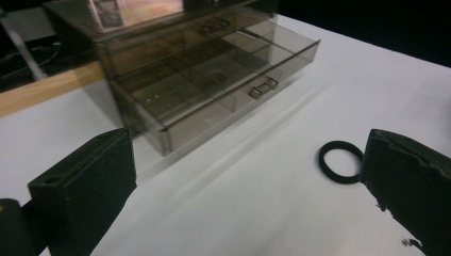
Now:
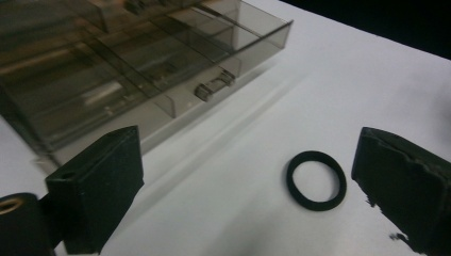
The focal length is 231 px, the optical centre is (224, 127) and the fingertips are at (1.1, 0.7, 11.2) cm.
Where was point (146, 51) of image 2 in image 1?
[207, 64]
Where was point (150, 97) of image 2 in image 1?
[213, 97]
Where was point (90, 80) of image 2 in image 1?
[165, 87]
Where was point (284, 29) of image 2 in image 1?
[313, 47]
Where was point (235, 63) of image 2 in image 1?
[277, 73]
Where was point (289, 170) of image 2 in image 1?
[321, 154]
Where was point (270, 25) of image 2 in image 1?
[302, 43]
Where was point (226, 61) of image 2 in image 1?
[270, 71]
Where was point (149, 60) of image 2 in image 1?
[209, 70]
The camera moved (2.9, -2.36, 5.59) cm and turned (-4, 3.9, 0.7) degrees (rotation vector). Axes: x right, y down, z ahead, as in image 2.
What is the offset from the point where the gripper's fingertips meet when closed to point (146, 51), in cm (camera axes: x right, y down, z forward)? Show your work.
Same point in image 1: (207, 64)
Lens distortion: small
With the camera's turn undone = (207, 64) rotated by (4, -3.9, -0.7) degrees = (190, 46)
Parallax in x = 190 - 146 = 44 px
Pixels from centre = 190 - 224 = -34 px
Depth = (focal length * move right - pixels from centre * move ahead) / parallax = (231 * 2.9 - (-34) * 5.59) / 44 = (669.9 - (-190.06)) / 44 = 859.96 / 44 = 19.5 cm
Right of the camera = (x - centre x) * depth / focal length = (146 - 224) * 19.5 / 231 = -6.6 cm
Down from the camera = (y - centre y) * depth / focal length = (51 - 127) * 19.5 / 231 = -6.4 cm
From the fingertips = (right, down, depth) - fingertips = (-6.6, -6.4, 19.5) - (1.1, 0.7, 11.2) = (-7.7, -7.1, 8.3) cm
Would closing now pinch that exact spot? no
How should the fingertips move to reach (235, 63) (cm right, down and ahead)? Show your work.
Same point in image 1: (277, 73)
Lens distortion: small
With the camera's turn undone = (277, 73) rotated by (4, -3.9, -0.7) degrees = (261, 56)
Parallax in x = 261 - 235 = 26 px
Pixels from centre = 261 - 224 = 37 px
Depth = (focal length * move right - pixels from centre * move ahead) / parallax = (231 * 2.9 - 37 * 5.59) / 26 = (669.9 - 206.83) / 26 = 463.07 / 26 = 17.8 cm
Right of the camera = (x - centre x) * depth / focal length = (235 - 224) * 17.8 / 231 = 0.8 cm
Down from the camera = (y - centre y) * depth / focal length = (63 - 127) * 17.8 / 231 = -4.9 cm
From the fingertips = (right, down, depth) - fingertips = (0.8, -4.9, 17.8) - (1.1, 0.7, 11.2) = (-0.3, -5.6, 6.6) cm
Would closing now pinch that exact spot? no
